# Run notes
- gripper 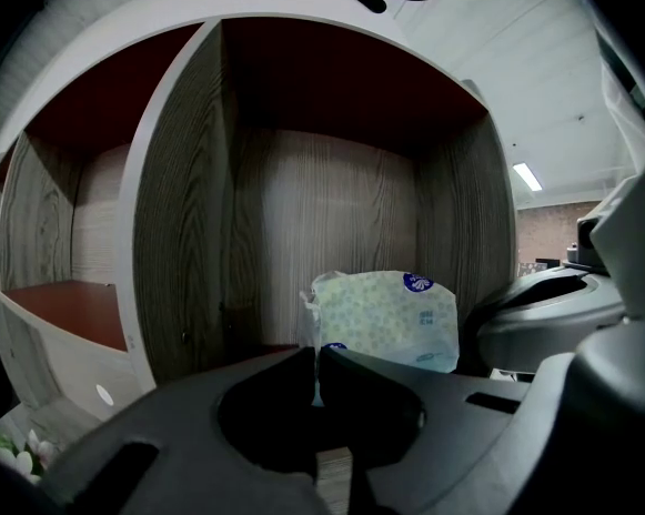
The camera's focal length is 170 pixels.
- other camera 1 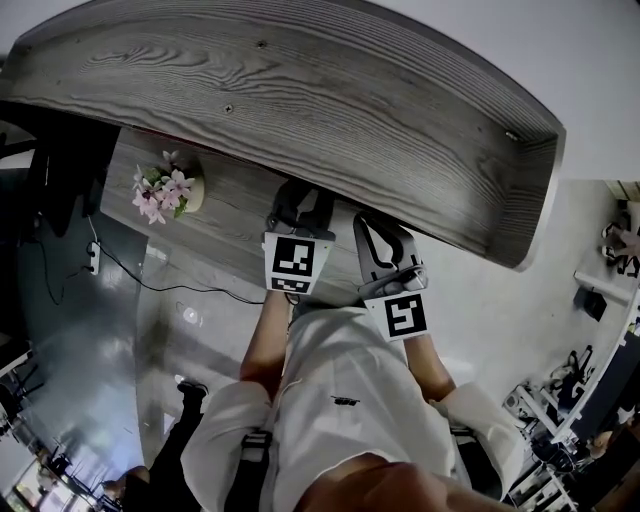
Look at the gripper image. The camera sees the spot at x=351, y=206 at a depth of 20.0 centimetres.
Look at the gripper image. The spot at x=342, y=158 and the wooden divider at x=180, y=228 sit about 19.4 centimetres from each other.
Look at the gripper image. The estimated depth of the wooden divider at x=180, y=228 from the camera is 7.4 centimetres.
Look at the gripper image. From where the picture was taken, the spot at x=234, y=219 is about 16.7 centimetres away.
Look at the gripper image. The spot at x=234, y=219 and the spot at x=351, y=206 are 13.5 centimetres apart.
